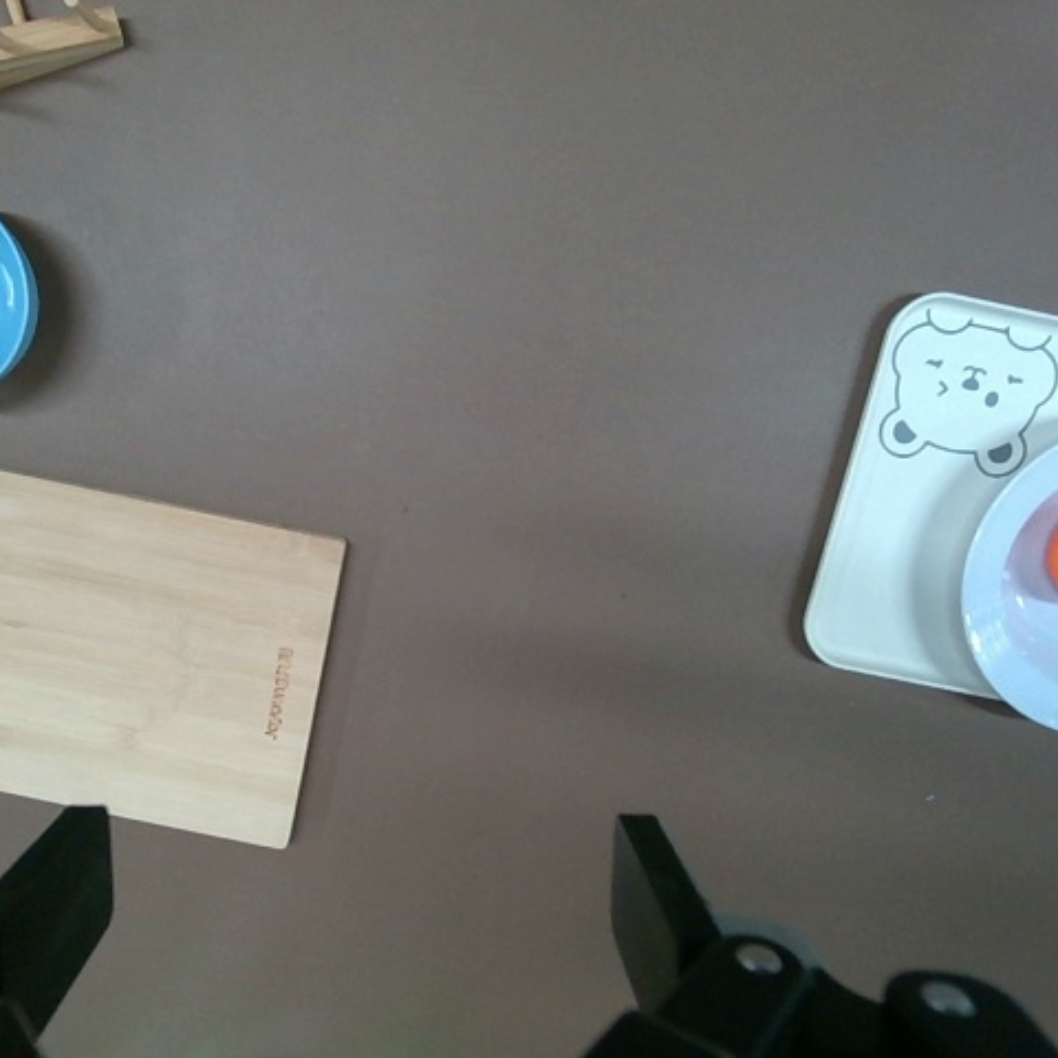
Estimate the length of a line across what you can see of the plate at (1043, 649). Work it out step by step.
True size ≈ 18.4 cm
Edge pixels: (1038, 459), (1038, 721)
Size in pixels = 721 - 459 = 262 px
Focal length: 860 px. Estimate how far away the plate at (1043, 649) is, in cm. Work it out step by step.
Depth = focal length * true size / size in pixels = 860 * 18.4 / 262 = 60.4 cm
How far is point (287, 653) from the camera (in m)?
0.607
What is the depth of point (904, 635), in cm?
60.6
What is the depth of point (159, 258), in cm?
57.8
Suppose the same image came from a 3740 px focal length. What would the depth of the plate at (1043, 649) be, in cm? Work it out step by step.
Depth = focal length * true size / size in pixels = 3740 * 18.4 / 262 = 262.7 cm
